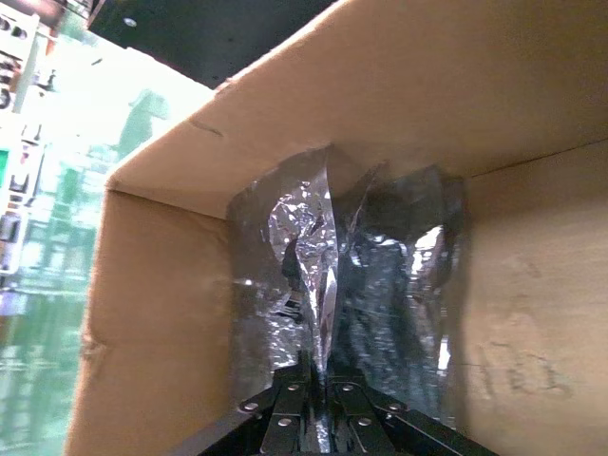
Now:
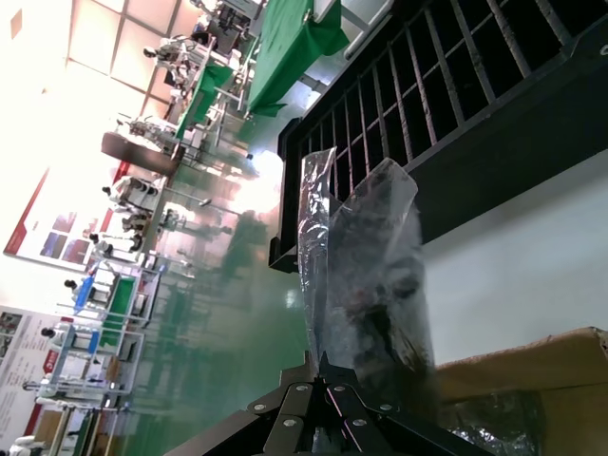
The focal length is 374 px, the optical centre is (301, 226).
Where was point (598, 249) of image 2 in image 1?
out of view
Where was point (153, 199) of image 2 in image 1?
[21, 43]
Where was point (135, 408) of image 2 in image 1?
[22, 289]
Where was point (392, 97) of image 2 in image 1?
out of view
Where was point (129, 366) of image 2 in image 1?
[12, 246]
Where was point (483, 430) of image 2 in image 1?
[374, 236]
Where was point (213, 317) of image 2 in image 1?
hidden
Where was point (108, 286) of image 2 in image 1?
out of view
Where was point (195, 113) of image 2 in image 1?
out of view
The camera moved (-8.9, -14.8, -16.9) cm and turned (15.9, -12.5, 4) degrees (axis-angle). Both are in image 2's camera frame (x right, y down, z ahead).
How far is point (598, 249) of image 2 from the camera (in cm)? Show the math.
In image 1: out of view, so can't triangulate
Depth: about 38.1 cm
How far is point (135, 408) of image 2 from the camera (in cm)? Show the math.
In image 1: (22, 289)
Lens distortion: small
With the camera's turn undone = (22, 289) rotated by (-15.9, 12.5, -4) degrees = (123, 405)
Shift in x = 123 - 135 = -12 px
Pixels from centre = 123 - 301 = -178 px
Depth = (focal length * move right - pixels from centre * move ahead) / shift = (374 * (-8.9) - (-178) * (-16.9)) / (-12) = (-3328.6 - 3008.2) / (-12) = -6336.8 / (-12) = 528.1 cm
